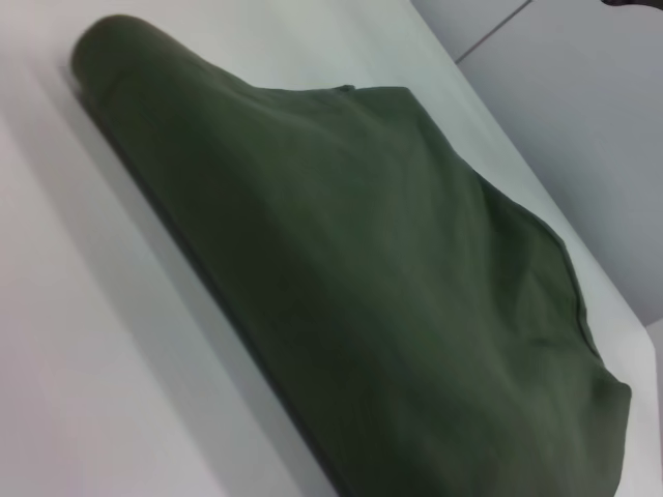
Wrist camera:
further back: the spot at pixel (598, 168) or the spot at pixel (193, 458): the spot at pixel (598, 168)
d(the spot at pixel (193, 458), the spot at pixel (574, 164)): 0.680 meters
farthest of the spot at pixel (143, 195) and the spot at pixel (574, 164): the spot at pixel (574, 164)
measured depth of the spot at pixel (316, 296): 0.192 meters
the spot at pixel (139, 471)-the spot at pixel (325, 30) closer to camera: the spot at pixel (139, 471)
